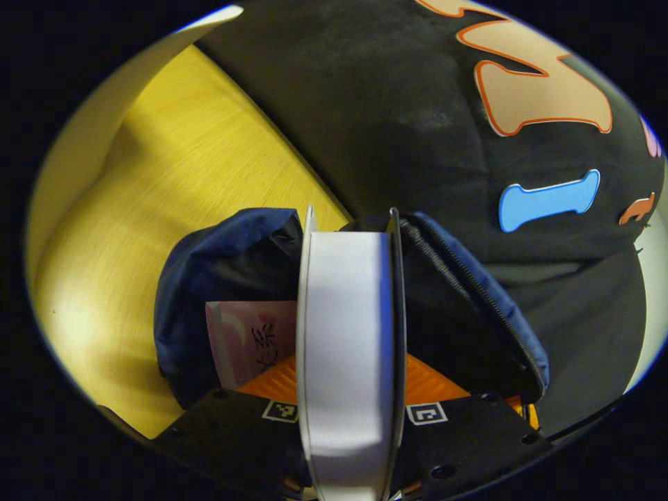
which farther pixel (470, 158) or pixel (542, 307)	Pixel (542, 307).
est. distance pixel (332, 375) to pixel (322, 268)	5 cm.
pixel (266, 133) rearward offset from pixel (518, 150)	18 cm.
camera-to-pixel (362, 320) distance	8 cm.
